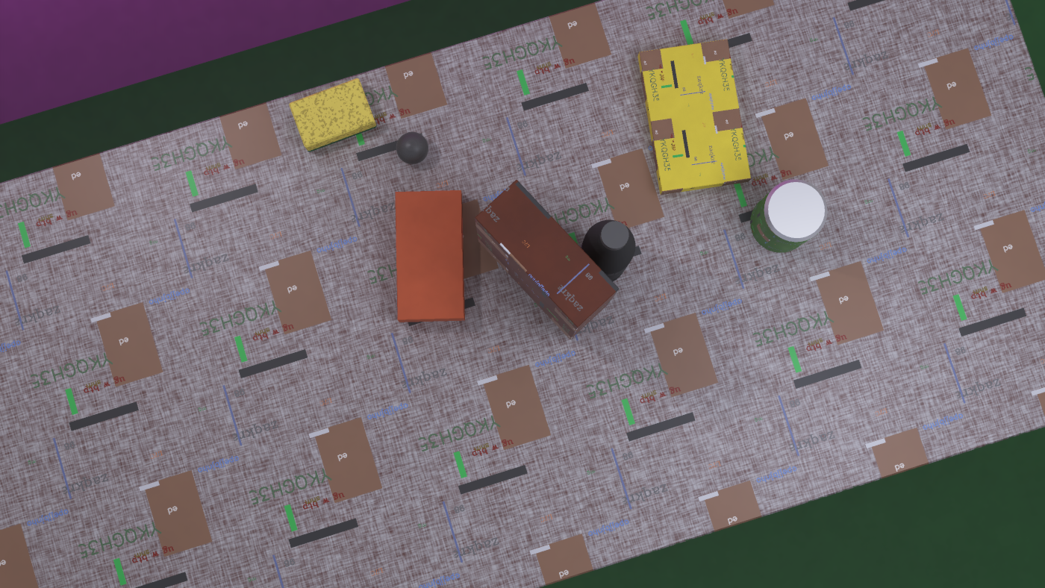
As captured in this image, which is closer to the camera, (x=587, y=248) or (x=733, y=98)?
(x=587, y=248)

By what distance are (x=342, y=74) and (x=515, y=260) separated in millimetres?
1218

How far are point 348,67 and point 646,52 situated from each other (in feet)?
3.385

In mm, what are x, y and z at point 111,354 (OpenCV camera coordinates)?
(-503, 74, 1820)

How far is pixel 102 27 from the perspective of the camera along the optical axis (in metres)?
2.405

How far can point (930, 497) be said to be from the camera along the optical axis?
2679mm

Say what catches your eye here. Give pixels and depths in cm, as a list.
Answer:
- can (788,216): 173.2 cm
- box (429,256): 180.0 cm

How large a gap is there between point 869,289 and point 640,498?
38.2 centimetres

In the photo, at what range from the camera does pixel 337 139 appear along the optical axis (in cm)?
183.2

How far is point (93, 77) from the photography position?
263.6cm

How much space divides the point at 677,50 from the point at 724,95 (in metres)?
0.081

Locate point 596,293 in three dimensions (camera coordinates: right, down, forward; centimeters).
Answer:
(8.0, 0.0, 162.7)

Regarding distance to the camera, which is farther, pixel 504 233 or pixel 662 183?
pixel 662 183

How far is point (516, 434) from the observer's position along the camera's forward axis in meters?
1.815

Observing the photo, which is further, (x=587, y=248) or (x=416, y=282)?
(x=416, y=282)

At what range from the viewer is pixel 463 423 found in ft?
5.957

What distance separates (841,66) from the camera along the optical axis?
186.2cm

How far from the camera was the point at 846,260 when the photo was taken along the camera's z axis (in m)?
1.839
